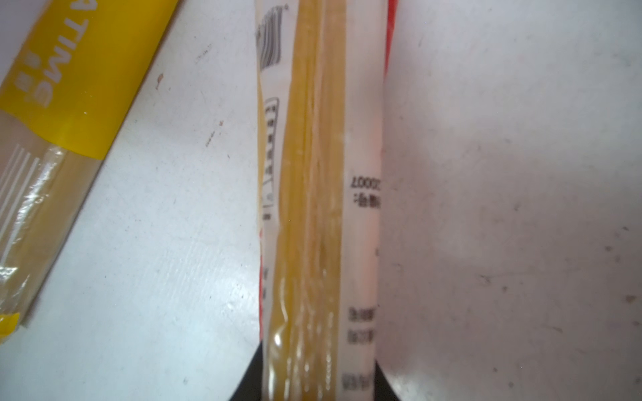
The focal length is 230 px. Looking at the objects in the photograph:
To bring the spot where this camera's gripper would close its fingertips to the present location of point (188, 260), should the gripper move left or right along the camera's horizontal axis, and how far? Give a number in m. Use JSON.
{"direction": "left", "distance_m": 0.069}

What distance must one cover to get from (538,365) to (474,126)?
0.105m

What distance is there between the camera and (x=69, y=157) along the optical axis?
13.4 cm

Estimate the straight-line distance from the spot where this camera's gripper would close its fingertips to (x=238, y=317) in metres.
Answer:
0.050

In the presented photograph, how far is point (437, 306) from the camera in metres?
0.108

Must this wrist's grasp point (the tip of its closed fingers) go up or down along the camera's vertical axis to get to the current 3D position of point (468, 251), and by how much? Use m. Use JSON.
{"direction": "up", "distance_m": 0.027}

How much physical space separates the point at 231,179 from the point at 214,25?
0.313ft

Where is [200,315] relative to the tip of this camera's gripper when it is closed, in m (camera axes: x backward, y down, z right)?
(-0.034, 0.012, -0.061)

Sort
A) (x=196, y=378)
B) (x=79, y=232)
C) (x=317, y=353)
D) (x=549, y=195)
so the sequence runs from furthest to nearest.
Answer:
1. (x=79, y=232)
2. (x=196, y=378)
3. (x=549, y=195)
4. (x=317, y=353)

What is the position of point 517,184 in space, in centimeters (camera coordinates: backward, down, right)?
(-10.6, -0.7, 9.9)

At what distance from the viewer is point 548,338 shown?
0.099m

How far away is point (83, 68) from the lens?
0.128 metres

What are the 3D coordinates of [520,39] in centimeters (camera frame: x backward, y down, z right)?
(-11.1, -7.4, 10.5)

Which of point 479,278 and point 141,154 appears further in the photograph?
point 141,154

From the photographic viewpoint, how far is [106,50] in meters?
0.129

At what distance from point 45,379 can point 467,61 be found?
12.15 inches

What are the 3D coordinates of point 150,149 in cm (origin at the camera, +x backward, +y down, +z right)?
(-14.4, -3.0, -10.1)

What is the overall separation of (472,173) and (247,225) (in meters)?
0.120

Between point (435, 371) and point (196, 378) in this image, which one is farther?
point (196, 378)

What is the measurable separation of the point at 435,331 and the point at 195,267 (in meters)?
0.131

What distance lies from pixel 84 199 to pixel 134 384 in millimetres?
114

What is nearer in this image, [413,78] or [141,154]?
[413,78]

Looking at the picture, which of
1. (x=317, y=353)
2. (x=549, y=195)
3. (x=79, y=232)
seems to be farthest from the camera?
(x=79, y=232)

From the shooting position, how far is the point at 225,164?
0.133 metres

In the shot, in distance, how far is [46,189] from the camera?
0.133 metres

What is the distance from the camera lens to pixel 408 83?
0.119m

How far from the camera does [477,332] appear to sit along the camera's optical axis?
0.104 m
